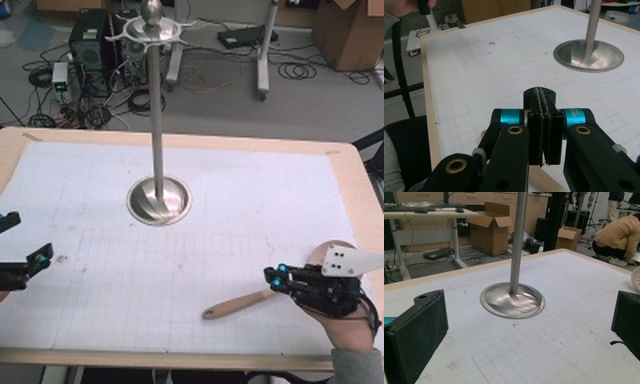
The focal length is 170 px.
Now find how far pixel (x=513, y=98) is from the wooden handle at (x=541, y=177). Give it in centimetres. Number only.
13.7
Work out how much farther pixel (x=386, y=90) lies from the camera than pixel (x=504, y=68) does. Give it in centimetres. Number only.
107.5
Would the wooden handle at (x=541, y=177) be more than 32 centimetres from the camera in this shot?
no
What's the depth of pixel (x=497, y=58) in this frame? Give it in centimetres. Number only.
40.5
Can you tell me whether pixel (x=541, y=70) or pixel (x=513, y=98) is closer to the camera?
pixel (x=513, y=98)
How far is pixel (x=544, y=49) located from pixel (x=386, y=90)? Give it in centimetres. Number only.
150.4
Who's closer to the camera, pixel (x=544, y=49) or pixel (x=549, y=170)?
pixel (x=549, y=170)
